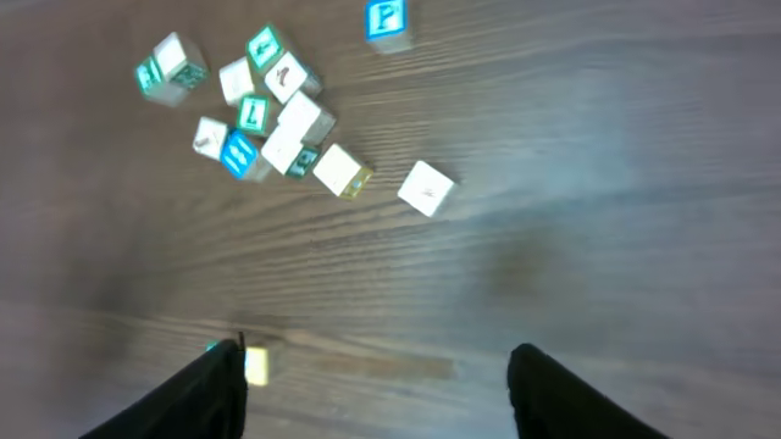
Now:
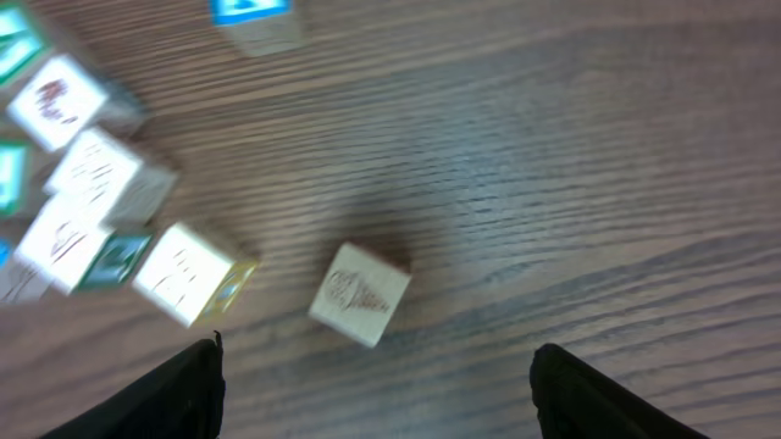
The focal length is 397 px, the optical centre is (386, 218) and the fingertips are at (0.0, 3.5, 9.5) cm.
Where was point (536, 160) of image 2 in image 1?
[544, 125]
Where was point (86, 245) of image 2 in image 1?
[292, 151]
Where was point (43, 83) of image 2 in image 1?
[280, 68]
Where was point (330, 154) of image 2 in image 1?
[420, 113]
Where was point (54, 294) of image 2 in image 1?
[271, 178]
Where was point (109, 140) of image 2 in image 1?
[307, 98]
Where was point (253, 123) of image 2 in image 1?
[378, 93]
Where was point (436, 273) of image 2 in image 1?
[472, 188]
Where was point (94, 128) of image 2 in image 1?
[300, 92]
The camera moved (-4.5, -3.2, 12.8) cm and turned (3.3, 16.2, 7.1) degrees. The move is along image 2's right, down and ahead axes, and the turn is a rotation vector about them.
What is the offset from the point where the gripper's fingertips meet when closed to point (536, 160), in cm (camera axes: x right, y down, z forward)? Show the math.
In image 1: (544, 125)
Lens distortion: small
With the camera's turn undone = (544, 125) rotated by (-3.3, -16.2, -7.1) degrees = (413, 143)
Shift in x = 413 - 536 = -123 px
Pixels from centre = 413 - 386 = 27 px
Depth = (focal length · move right - pixels from centre · move ahead) / shift = (397 · (-4.5) - 27 · 12.8) / (-123) = (-1786.5 - 345.6) / (-123) = -2132.1 / (-123) = 17.3 cm
Right of the camera = (x - centre x) · depth / focal length = (536 - 386) · 17.3 / 397 = 6.5 cm
Down from the camera = (y - centre y) · depth / focal length = (160 - 218) · 17.3 / 397 = -2.5 cm
From the fingertips = (right, down, depth) - fingertips = (6.5, -2.5, 17.3) - (0.0, 3.5, 9.5) = (6.5, -6.0, 7.8) cm
Between the fingers? no
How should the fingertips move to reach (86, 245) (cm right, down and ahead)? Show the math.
In image 1: (292, 151)
Lens distortion: too large to triangulate
Depth ≈ 16.0 cm
Right of the camera ≈ -12.3 cm
Down from the camera ≈ 1.1 cm
From the fingertips = (right, down, depth) - fingertips = (-12.3, 1.1, 16.0) - (0.0, 3.5, 9.5) = (-12.3, -2.4, 6.5) cm
Between the fingers? no
